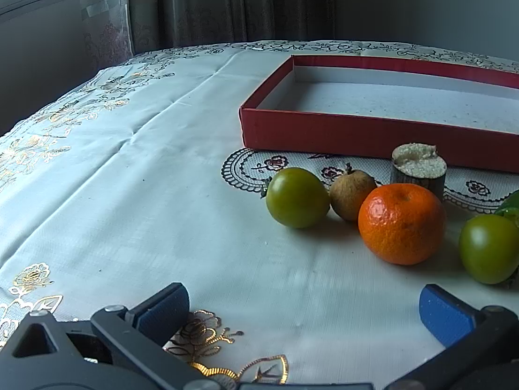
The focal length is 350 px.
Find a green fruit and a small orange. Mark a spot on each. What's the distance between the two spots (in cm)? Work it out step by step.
Green fruit: pixel (297, 201), depth ≈ 18.4 cm
Small orange: pixel (402, 218), depth ≈ 16.1 cm
Gap across the image ≈ 5.0 cm
Depth gap = 18.4 - 16.1 = 2.3 cm
Straight-line distance = sqrt(gap across the image^2 + depth gap^2) = sqrt(5.0^2 + 2.3^2) = 5.5 cm
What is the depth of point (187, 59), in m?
0.54
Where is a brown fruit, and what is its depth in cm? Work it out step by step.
Pixel: (352, 186)
Opposite edges: (337, 214), (362, 171)
Apparent span = sqrt((362 - 337)^2 + (214 - 171)^2) = 50 px
Actual span ≈ 2.9 cm
Depth = focal length * actual span / apparent span = 350 * 2.9 / 50 = 20.3 cm
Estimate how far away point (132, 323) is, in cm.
9.5
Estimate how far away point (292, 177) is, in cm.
18.8
